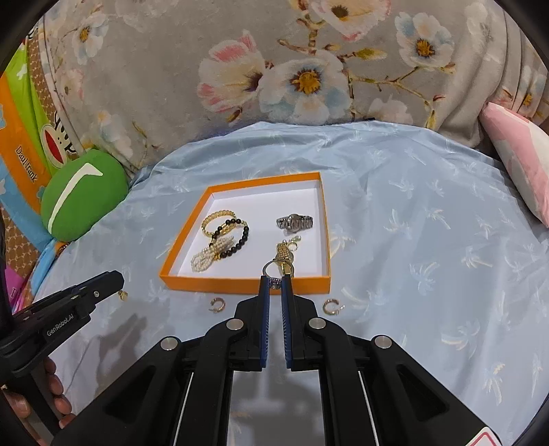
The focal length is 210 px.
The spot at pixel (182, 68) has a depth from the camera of 352 millimeters.
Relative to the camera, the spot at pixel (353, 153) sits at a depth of 383 millimeters.
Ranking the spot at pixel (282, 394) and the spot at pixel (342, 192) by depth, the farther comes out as the spot at pixel (342, 192).
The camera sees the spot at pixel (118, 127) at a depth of 449 millimeters.
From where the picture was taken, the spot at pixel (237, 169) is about 437 millimeters away.
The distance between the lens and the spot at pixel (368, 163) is 357 millimeters.
